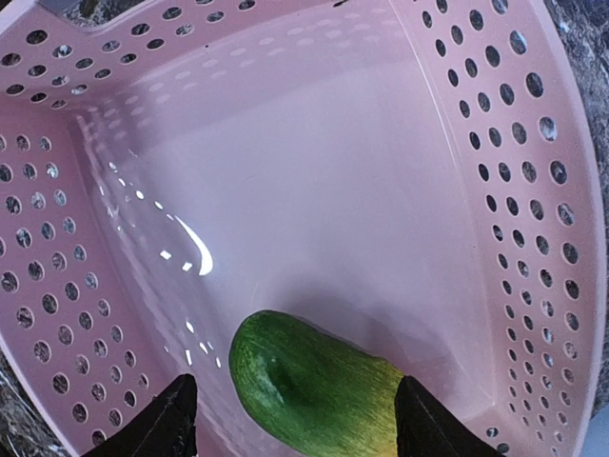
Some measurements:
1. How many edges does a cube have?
A cube has 12 edges.
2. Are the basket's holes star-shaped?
No, they're round or oval.
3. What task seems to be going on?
The gripper seems to be picking up or placing a green vegetable-like object in a basket.
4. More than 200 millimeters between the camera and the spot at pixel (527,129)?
No.
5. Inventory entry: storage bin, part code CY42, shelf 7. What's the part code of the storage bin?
The storage bin's part code is CY42.
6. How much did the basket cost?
Can't tell from the photo.
